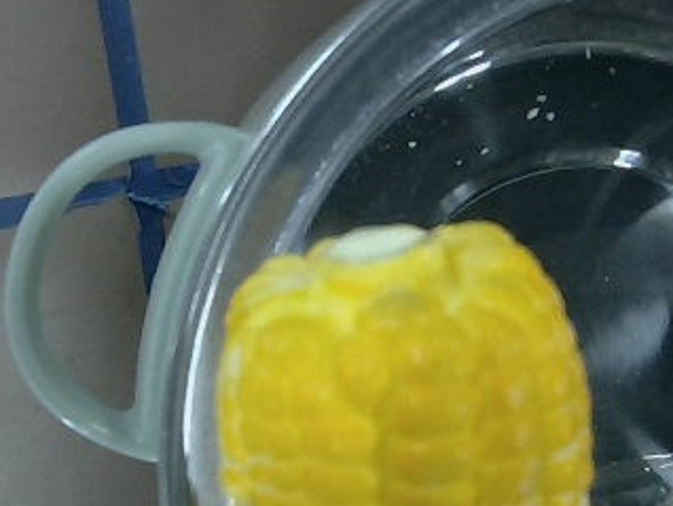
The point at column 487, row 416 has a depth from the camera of 118mm.
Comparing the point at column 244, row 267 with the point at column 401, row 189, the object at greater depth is the point at column 401, row 189.
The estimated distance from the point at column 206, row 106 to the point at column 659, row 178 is 148mm.
